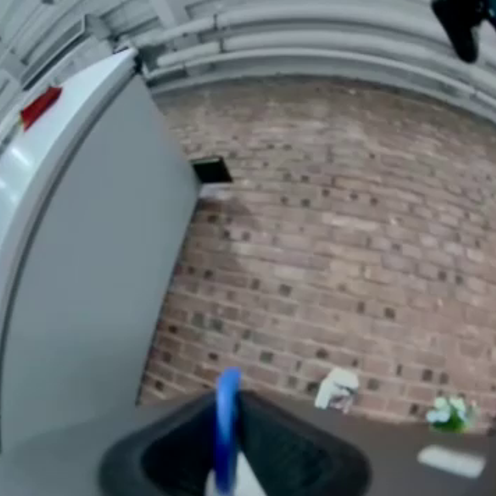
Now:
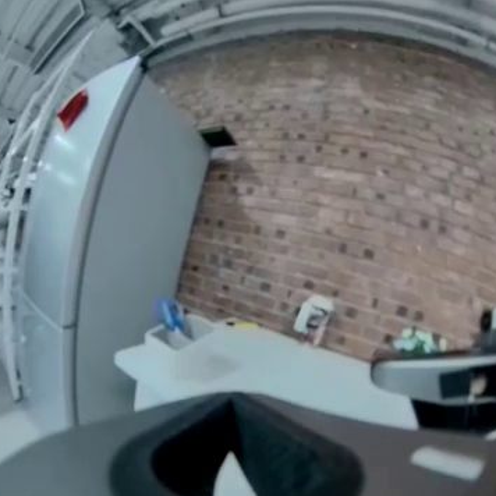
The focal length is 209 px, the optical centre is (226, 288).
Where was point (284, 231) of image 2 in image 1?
[290, 287]
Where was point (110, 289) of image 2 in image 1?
[51, 363]
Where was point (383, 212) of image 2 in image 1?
[401, 265]
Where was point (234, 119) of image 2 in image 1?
[228, 156]
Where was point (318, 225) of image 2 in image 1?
[330, 279]
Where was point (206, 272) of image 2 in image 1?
[188, 335]
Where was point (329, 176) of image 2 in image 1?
[339, 223]
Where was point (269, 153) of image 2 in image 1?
[269, 195]
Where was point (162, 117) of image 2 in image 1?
[149, 131]
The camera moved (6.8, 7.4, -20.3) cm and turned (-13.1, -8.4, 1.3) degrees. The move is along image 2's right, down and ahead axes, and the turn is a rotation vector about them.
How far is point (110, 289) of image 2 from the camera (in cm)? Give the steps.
Same point in image 1: (51, 363)
Lens distortion: too large to triangulate
Depth ≈ 64.1 cm
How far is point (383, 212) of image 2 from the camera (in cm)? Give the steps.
Same point in image 1: (401, 265)
Lens distortion: too large to triangulate
Depth ≈ 66.8 cm
